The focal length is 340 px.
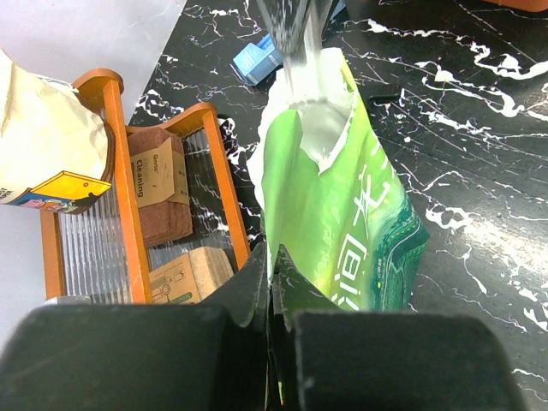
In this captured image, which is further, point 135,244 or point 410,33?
point 410,33

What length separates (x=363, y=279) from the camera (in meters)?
0.216

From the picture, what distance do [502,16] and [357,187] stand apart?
1.047 feet

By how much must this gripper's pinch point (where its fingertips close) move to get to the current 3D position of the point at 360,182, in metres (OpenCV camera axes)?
(0.053, -0.035, 0.050)

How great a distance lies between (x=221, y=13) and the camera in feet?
1.740

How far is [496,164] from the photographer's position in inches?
13.32

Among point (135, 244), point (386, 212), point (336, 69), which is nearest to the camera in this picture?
point (336, 69)

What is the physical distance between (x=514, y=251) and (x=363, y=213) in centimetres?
21.5

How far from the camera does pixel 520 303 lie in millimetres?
313

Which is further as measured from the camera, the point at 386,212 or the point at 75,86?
the point at 75,86

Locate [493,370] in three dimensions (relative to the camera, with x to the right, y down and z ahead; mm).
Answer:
(20, 15, 30)

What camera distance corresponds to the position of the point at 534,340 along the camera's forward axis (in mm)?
305

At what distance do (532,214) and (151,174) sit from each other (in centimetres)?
43.3

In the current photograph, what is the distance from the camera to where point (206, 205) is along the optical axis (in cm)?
48.6

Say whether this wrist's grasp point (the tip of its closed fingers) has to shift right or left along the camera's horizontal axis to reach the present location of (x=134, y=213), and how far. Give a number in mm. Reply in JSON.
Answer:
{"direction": "left", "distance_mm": 138}

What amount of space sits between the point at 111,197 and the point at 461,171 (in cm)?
37.3

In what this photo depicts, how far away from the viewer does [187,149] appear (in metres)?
0.517

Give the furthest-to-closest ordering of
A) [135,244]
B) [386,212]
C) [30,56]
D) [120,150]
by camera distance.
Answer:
1. [30,56]
2. [120,150]
3. [135,244]
4. [386,212]

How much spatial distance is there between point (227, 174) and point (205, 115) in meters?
0.099

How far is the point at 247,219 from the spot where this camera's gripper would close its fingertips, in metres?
0.308

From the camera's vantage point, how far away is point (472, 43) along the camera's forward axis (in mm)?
365

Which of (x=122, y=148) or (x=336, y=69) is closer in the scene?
(x=336, y=69)

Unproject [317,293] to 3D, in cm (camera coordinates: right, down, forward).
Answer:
(1.1, 2.3, 9.0)

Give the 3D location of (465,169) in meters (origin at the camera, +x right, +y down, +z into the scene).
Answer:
(0.201, -0.041, 0.350)

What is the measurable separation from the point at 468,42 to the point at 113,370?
17.83 inches

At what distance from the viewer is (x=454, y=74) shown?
1.206ft

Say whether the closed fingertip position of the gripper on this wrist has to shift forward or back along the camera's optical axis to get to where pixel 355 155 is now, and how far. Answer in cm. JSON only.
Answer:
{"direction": "forward", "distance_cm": 4.1}
